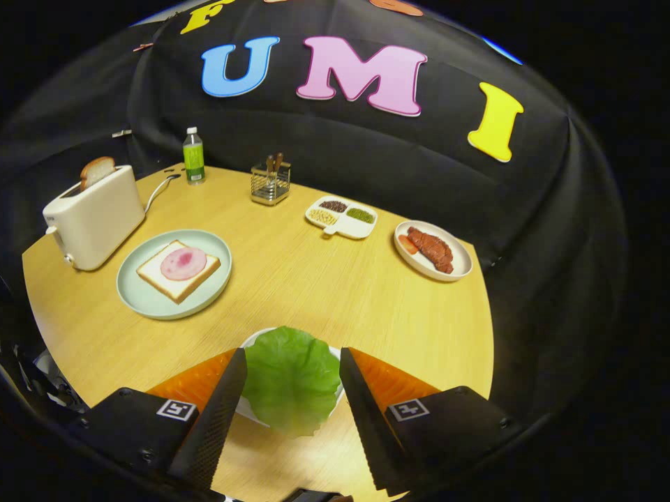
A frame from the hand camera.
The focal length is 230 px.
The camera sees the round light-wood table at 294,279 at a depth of 37.2 cm.
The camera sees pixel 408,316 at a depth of 35.2 cm.
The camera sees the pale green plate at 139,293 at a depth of 25.4 cm.
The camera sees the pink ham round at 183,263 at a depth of 30.4 cm.
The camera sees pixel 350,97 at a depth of 50.1 cm.
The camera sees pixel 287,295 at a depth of 34.3 cm.
